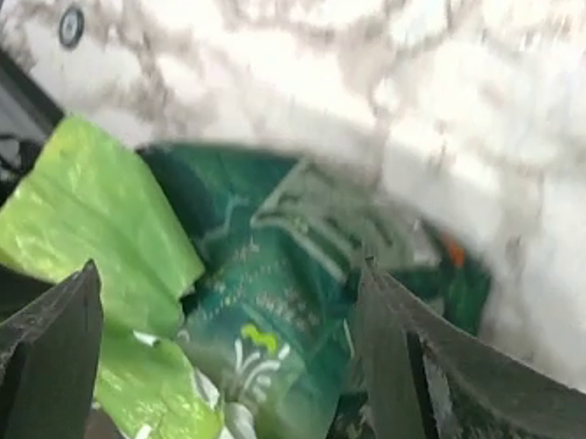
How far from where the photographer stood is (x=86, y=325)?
0.134 m

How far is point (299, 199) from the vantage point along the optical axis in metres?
0.311

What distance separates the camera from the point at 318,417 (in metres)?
0.250

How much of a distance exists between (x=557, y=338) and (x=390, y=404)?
227 mm

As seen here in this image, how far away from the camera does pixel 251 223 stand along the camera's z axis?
30.2cm

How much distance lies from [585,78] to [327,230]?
5.35 inches

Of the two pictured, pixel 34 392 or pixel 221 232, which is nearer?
pixel 34 392

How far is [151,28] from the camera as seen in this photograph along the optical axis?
1.761 feet

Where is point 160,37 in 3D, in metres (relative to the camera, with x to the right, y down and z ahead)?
(-0.104, -0.142, 0.529)

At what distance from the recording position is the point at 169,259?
0.304 metres

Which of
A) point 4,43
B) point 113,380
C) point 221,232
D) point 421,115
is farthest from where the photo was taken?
point 4,43

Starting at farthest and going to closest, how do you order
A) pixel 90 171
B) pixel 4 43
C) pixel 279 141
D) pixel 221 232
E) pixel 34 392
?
pixel 4 43
pixel 279 141
pixel 90 171
pixel 221 232
pixel 34 392

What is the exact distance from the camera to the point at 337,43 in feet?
1.343

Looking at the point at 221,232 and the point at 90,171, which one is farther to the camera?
the point at 90,171

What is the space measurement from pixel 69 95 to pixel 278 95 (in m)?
0.266

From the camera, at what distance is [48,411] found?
4.29 inches

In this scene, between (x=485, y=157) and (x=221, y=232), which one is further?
(x=485, y=157)

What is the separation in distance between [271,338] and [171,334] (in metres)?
0.047

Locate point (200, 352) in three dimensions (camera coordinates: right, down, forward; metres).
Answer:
(-0.037, 0.053, 0.276)

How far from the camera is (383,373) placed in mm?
123

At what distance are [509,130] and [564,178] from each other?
35 mm

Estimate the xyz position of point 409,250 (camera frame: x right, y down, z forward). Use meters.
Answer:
(0.052, 0.014, 0.311)

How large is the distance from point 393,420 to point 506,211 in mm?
240
